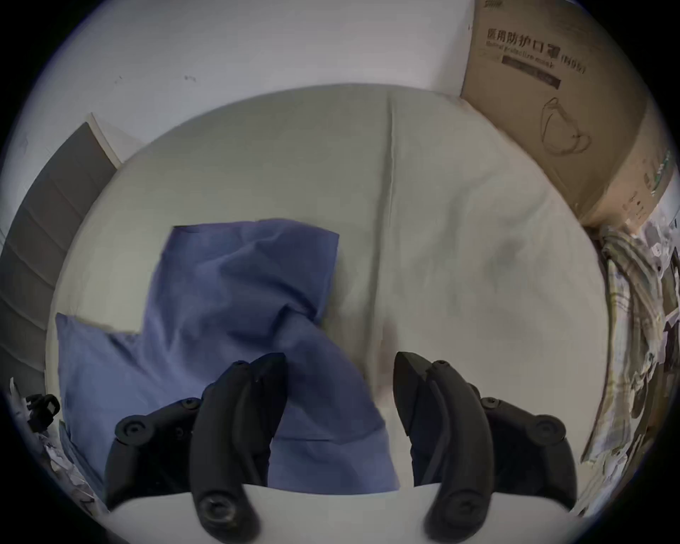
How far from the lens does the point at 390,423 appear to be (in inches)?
3.81

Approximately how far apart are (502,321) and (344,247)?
0.138 metres

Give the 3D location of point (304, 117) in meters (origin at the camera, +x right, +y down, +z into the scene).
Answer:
(-0.063, -0.277, 0.288)

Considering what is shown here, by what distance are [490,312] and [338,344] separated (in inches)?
4.58

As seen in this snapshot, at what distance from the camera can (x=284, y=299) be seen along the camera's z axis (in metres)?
0.140

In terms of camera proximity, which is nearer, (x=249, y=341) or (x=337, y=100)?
(x=249, y=341)

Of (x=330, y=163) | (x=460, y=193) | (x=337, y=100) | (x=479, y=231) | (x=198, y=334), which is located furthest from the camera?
(x=337, y=100)

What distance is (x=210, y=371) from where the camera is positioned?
0.110 metres

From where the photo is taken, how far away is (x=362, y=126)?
25.7 centimetres

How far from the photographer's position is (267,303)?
0.444 feet

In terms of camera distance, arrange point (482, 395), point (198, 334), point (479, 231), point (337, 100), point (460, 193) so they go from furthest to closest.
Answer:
point (337, 100)
point (460, 193)
point (479, 231)
point (198, 334)
point (482, 395)

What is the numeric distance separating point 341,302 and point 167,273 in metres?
0.164

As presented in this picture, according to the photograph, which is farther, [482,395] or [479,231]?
[479,231]

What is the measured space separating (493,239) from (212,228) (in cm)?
26.3

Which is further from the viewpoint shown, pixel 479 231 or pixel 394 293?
pixel 479 231

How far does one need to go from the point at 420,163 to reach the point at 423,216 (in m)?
0.091

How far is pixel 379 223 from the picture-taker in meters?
0.164

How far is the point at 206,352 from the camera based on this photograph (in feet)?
0.386

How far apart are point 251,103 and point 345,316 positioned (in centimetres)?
60.3

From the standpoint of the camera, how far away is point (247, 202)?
0.608ft

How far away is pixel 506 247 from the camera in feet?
0.491

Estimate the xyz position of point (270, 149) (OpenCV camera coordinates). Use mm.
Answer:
(-97, -170, 235)

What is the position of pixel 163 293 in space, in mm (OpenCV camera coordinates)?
(-160, 19, 136)
